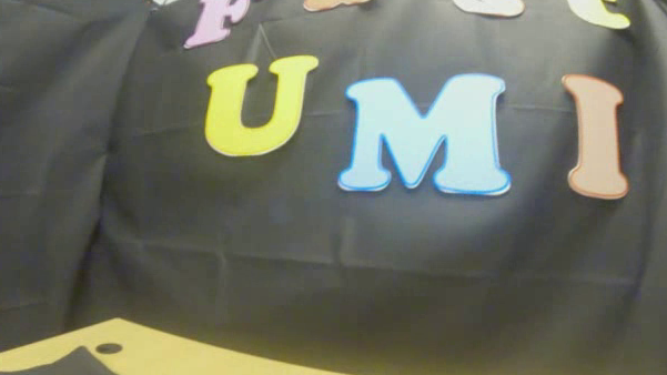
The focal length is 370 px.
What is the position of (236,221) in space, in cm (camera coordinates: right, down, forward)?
(-22.3, 8.2, 79.8)

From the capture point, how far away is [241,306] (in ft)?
2.44

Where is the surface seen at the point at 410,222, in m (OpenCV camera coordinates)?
(0.146, 0.072, 0.663)

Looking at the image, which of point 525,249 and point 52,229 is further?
point 52,229

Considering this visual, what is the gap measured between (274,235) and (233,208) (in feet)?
0.45

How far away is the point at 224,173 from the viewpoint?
838 millimetres

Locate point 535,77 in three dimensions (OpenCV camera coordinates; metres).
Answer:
(0.432, -0.307, 0.669)

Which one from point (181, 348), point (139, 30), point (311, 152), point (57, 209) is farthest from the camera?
point (139, 30)

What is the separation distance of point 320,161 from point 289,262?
25.2cm

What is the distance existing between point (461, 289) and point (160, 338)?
0.62m

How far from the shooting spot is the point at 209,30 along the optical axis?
98.6 cm

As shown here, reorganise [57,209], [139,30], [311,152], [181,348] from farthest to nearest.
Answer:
[139,30], [57,209], [311,152], [181,348]

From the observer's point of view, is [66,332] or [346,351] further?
[66,332]

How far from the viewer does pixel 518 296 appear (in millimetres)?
577

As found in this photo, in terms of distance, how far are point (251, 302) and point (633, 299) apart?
84.4 centimetres

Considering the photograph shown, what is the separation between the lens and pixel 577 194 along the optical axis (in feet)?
1.95

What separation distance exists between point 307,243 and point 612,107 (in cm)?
77.4

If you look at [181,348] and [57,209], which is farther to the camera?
[57,209]

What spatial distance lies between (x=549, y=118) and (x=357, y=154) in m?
0.42

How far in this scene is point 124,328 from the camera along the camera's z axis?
64.4 cm

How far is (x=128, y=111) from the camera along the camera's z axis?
1047mm

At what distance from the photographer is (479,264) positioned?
0.61 meters

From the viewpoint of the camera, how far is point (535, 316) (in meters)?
0.56
